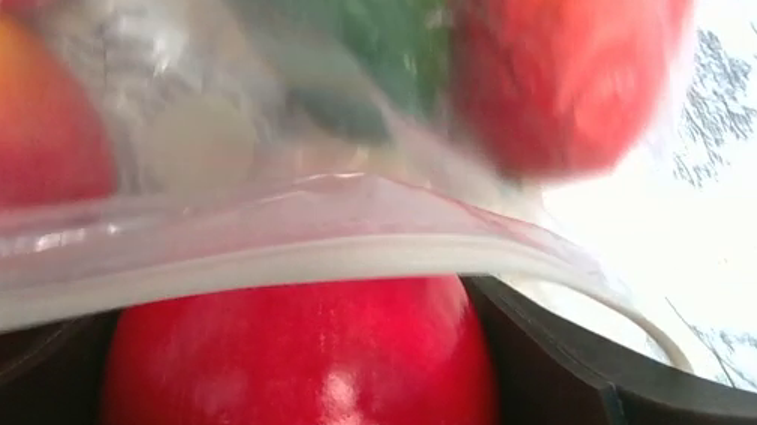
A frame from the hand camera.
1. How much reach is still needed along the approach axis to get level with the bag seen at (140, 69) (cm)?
4.8 centimetres in the pointing direction.
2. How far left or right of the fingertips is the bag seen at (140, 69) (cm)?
Estimate: 4.4 centimetres to the left.
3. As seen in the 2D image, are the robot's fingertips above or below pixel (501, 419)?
In the 2D image, the robot's fingertips are above pixel (501, 419).
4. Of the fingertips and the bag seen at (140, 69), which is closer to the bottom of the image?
The fingertips are closer to the bottom edge than the bag seen at (140, 69).
